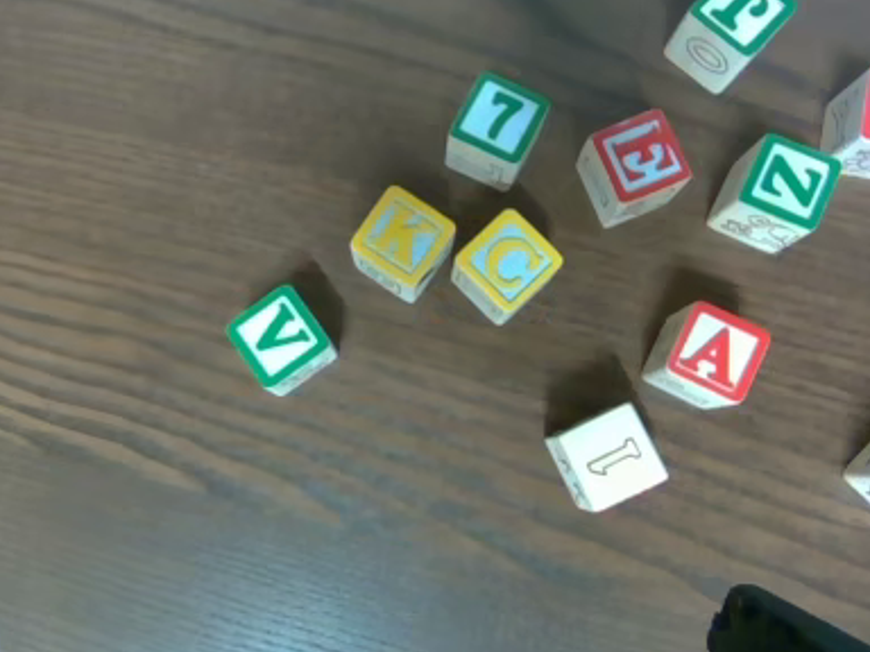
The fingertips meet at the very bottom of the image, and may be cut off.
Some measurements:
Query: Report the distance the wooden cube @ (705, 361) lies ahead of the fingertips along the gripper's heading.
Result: 16.7 centimetres or so.
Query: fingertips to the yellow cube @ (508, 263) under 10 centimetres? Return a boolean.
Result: False
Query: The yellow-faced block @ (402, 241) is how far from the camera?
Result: Looks like 27.6 centimetres.
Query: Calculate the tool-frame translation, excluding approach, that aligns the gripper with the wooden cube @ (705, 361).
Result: You'd move 12.9 centimetres right and 4.0 centimetres down.
